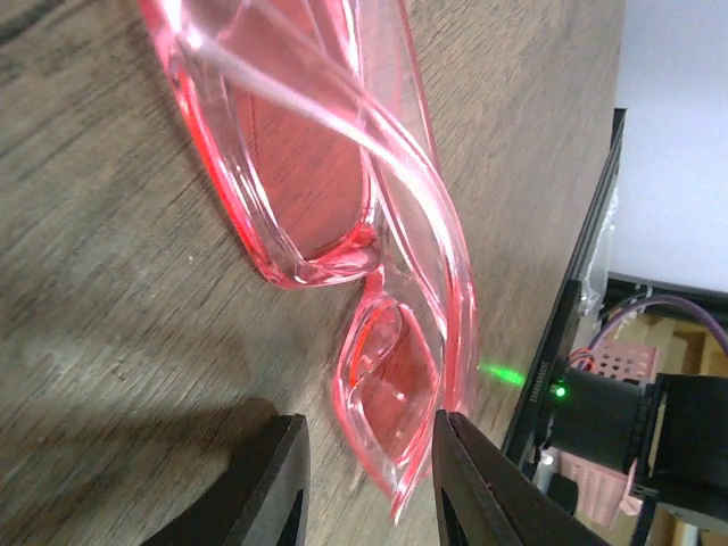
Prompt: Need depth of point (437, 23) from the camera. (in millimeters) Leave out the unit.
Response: 113

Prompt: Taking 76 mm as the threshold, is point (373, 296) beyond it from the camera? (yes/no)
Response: Yes.

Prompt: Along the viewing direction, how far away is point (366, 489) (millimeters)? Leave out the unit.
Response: 135

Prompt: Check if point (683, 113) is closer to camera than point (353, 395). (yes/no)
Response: No.

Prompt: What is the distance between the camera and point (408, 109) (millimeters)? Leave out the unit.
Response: 110

